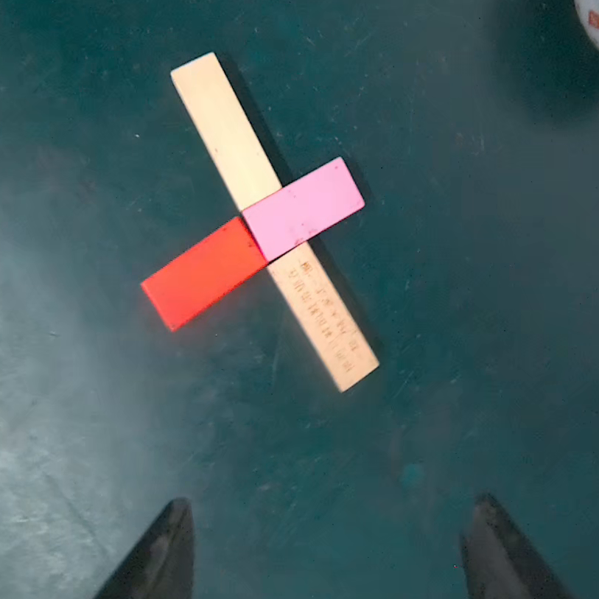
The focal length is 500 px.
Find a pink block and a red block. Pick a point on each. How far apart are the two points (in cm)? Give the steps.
Pink block: at (296, 212), depth ~ 27.0 cm
Red block: at (222, 261), depth ~ 26.1 cm
Gap across the image ~ 4.6 cm
Depth gap = 27.0 - 26.1 = 0.9 cm
Straight-line distance = sqrt(gap across the image**2 + depth gap**2) = sqrt(4.6**2 + 0.9**2) = 4.7 cm
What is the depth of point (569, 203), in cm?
32.3
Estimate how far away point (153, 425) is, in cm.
26.4
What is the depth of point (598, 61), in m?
0.333
